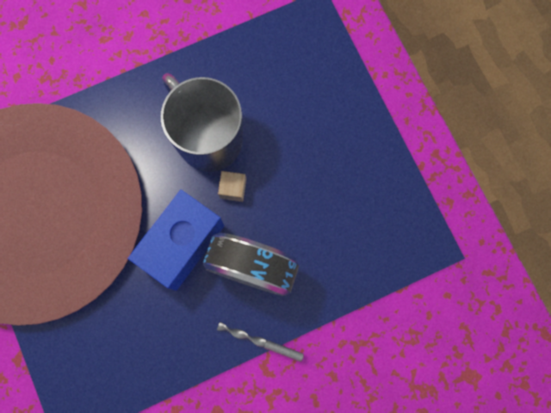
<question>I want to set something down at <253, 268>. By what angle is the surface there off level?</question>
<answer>7 degrees</answer>
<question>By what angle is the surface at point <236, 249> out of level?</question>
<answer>20 degrees</answer>
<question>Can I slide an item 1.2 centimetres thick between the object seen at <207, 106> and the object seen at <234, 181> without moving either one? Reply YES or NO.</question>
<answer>NO</answer>
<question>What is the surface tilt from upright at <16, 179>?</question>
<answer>90 degrees</answer>
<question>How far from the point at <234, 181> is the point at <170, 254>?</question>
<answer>9.8 centimetres</answer>
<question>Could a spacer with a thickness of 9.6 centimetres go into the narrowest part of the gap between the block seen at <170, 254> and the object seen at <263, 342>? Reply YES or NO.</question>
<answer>NO</answer>
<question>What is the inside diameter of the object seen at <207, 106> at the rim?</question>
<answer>7.0 centimetres</answer>
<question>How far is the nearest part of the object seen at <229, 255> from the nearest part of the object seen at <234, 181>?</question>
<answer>4.2 centimetres</answer>
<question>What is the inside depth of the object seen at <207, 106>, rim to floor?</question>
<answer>6.9 centimetres</answer>
